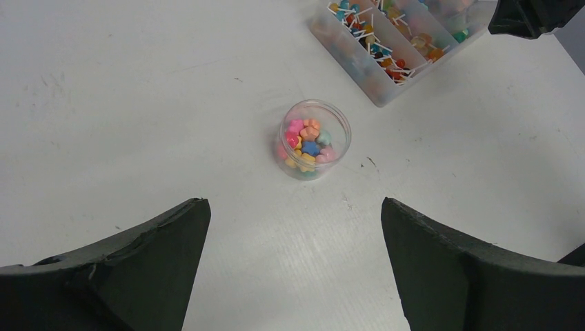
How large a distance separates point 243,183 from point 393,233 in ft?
0.855

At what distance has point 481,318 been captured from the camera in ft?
0.224

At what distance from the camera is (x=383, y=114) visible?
0.439 m

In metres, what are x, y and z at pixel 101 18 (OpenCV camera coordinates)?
(-0.265, -0.202, 0.401)

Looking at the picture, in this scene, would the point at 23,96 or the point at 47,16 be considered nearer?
the point at 23,96

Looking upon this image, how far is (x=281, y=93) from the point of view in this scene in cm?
41.7

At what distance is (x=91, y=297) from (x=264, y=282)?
289mm

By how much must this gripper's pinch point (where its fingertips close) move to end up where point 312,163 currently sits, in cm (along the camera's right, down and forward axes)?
(1.9, -2.3, 18.6)

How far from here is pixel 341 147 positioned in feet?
1.209

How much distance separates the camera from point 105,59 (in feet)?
1.259

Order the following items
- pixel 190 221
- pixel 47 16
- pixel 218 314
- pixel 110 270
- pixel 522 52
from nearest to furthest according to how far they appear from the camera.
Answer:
pixel 110 270, pixel 190 221, pixel 218 314, pixel 47 16, pixel 522 52

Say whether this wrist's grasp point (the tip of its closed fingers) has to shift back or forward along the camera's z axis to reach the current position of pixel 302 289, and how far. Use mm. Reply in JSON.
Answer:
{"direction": "forward", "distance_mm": 192}

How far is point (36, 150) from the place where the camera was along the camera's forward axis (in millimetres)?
335

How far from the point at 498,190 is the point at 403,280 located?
407 mm

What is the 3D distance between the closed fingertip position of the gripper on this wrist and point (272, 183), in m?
0.227

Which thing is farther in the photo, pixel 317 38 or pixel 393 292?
pixel 317 38

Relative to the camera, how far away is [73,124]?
0.351m

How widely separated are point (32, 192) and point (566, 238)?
69.5cm

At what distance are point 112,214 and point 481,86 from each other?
568mm

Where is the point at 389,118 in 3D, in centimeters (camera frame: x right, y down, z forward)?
(13.6, -7.2, 43.7)

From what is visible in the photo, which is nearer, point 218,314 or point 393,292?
point 218,314

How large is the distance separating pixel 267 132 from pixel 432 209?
24.6 cm

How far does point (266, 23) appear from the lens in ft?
1.475

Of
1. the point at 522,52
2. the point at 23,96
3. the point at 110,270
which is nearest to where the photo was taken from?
the point at 110,270

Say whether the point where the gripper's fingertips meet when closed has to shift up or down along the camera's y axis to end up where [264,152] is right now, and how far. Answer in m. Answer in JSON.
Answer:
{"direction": "up", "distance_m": 0.038}

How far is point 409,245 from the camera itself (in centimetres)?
11.1

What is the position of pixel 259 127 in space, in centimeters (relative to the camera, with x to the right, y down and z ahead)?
(-4.9, -5.3, 39.4)
